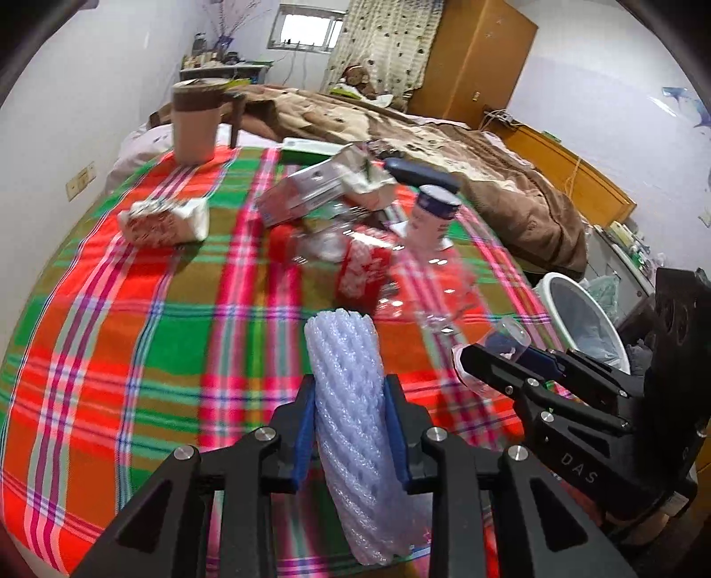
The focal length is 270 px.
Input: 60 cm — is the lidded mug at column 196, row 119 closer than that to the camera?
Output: yep
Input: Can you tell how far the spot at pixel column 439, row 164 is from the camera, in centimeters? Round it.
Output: approximately 83 cm
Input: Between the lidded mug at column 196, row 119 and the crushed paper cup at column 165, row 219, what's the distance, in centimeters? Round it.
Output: approximately 23 cm
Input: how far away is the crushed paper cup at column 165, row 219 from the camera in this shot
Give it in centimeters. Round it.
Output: approximately 17 cm
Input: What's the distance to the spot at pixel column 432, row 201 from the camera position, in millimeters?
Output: approximately 258 mm
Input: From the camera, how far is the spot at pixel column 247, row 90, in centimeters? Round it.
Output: approximately 104 cm
